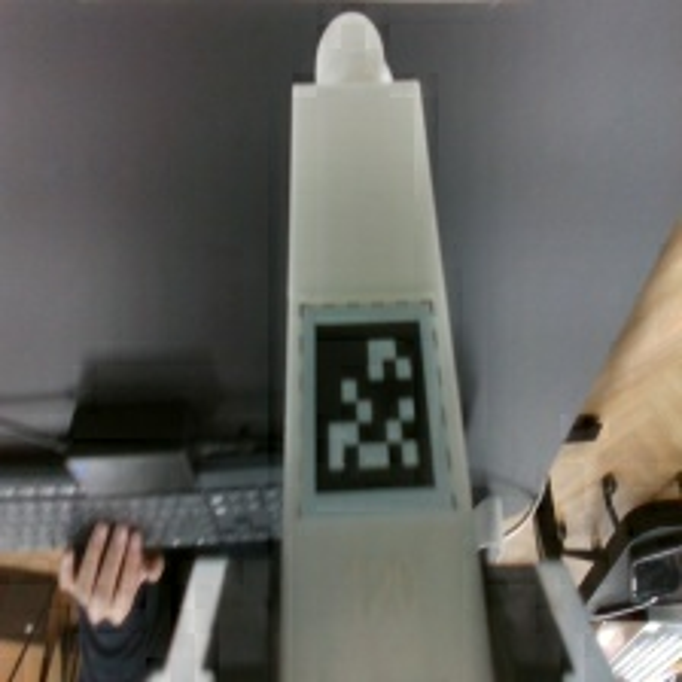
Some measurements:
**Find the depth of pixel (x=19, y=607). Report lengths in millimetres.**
~2551 millimetres

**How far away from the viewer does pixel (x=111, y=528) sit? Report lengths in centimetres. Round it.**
~56 centimetres

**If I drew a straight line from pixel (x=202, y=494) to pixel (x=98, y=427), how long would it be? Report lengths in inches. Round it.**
~5 inches

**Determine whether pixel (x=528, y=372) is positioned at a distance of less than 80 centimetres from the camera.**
yes

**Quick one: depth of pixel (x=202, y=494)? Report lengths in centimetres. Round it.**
~53 centimetres

